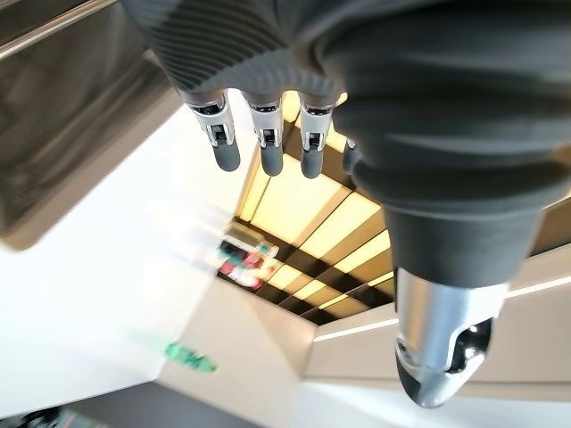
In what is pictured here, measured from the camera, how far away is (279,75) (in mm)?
83

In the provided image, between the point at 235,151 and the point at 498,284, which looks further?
the point at 235,151

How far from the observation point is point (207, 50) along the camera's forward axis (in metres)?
0.08

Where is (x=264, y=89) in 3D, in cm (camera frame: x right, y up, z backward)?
(-0.9, 4.6, -9.1)

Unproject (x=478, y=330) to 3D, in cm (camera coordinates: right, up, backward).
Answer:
(5.2, -2.8, -7.8)

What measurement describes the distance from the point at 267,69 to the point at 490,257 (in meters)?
0.08

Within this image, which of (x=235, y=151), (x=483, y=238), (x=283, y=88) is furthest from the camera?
(x=235, y=151)

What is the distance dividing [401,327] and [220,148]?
0.12m

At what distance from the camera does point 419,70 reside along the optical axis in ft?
0.17

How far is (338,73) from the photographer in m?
0.06

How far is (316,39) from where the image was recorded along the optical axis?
61 mm

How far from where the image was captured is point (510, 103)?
49 mm

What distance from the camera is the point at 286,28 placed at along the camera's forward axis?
0.210 ft

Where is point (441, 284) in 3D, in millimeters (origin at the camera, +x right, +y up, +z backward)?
(37, -14, -70)

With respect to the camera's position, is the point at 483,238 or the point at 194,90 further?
the point at 194,90

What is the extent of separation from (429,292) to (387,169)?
0.04m

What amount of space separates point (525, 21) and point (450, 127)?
1.8 centimetres

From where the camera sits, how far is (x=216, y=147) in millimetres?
154

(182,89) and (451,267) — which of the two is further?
(182,89)

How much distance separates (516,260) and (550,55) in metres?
0.04

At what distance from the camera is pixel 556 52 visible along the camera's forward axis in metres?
0.04

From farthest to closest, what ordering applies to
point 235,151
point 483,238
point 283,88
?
point 235,151 > point 283,88 > point 483,238
